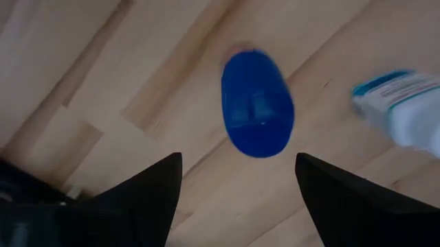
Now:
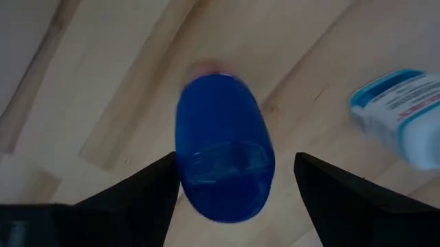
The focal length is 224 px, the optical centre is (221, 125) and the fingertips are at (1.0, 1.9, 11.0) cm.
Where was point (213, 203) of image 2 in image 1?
[249, 141]
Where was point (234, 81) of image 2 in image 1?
[265, 57]
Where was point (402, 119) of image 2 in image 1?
[391, 104]
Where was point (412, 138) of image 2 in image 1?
[397, 118]
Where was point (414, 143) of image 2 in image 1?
[398, 122]
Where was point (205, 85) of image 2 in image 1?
[244, 59]
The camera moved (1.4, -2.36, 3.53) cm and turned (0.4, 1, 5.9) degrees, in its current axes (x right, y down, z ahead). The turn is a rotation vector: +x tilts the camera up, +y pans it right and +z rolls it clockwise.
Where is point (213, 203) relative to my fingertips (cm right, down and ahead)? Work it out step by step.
In image 1: (249, 141)
Lens distortion: small
Corrected for the turn = (249, 141) rotated by (-0.4, -1, -5.9) degrees = (247, 140)
Disparity in y = 140 - 203 = -63 px
Pixels from centre = 140 - 125 = 15 px
Depth = (focal length * move down - pixels from centre * move ahead) / disparity = (224 * (-2.36) - 15 * 3.53) / (-63) = (-528.64 - 52.95) / (-63) = -581.59 / (-63) = 9.2 cm
Right of the camera = (x - centre x) * depth / focal length = (213 - 221) * 9.2 / 224 = -0.3 cm
Down from the camera = (y - centre y) * depth / focal length = (203 - 125) * 9.2 / 224 = 3.2 cm
Offset = (right, down, depth) - fingertips = (-0.3, 3.2, 9.2) - (1.0, 1.9, 11.0) = (-1.3, 1.3, -1.8) cm
Would closing now pinch that exact spot? yes
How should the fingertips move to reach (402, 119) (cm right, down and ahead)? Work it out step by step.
In image 1: (391, 104)
Lens distortion: small
Corrected for the turn = (391, 104) rotated by (-0.4, -1, -5.9) degrees = (382, 89)
Disparity in y = 89 - 119 = -30 px
Pixels from centre = 89 - 125 = -36 px
Depth = (focal length * move down - pixels from centre * move ahead) / disparity = (224 * (-2.36) - (-36) * 3.53) / (-30) = (-528.64 - (-127.08)) / (-30) = -401.56 / (-30) = 13.4 cm
Right of the camera: about 11.0 cm
Down from the camera: about -0.4 cm
Offset = (right, down, depth) - fingertips = (11.0, -0.4, 13.4) - (1.0, 1.9, 11.0) = (10.0, -2.3, 2.4) cm
Would closing now pinch that exact spot? no
